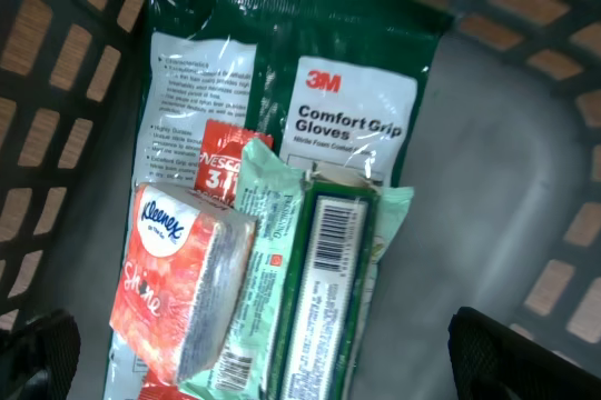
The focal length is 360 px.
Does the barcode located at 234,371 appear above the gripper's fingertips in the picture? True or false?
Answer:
False
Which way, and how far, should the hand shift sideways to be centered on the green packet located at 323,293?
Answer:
Right: 2.2 centimeters
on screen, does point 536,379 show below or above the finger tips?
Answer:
Below
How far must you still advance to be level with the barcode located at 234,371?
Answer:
Around 4.5 centimeters
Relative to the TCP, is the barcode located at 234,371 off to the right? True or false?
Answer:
False
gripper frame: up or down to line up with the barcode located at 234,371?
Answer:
Down
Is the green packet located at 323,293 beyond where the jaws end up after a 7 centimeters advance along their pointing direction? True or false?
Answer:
False
